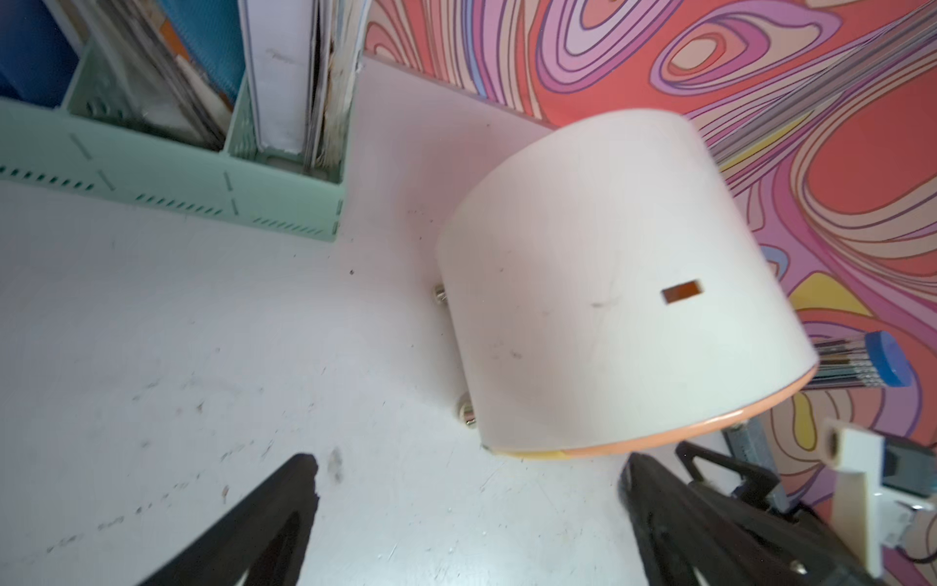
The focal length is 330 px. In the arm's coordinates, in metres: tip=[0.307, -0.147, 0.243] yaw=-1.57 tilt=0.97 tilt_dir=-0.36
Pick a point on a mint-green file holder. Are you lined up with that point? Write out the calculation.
Mint-green file holder: at (203, 190)
Going straight down, the gripper lands at: (347, 452)
Offset right in the image ≈ -0.141 m
Offset up in the image ≈ 0.178 m
Image right, in the arm's axes = (cos(yaw), sin(yaw)) = (cos(-1.57), sin(-1.57)) = (0.001, -1.000)
Image up, in the arm's axes = (-sin(yaw), cos(yaw)) = (1.000, 0.001)
Move = offset right × image right + offset up × image up = -0.141 × (0.001, -1.000) + 0.178 × (1.000, 0.001) = (0.178, 0.141) m
Target = tip + move = (0.307, -0.147) + (0.178, 0.141) = (0.485, -0.006) m
Length of the move = √(0.178² + 0.141²) = 0.227 m
Lined up (within 0.02 m)? 0.227 ≥ 0.02, so no
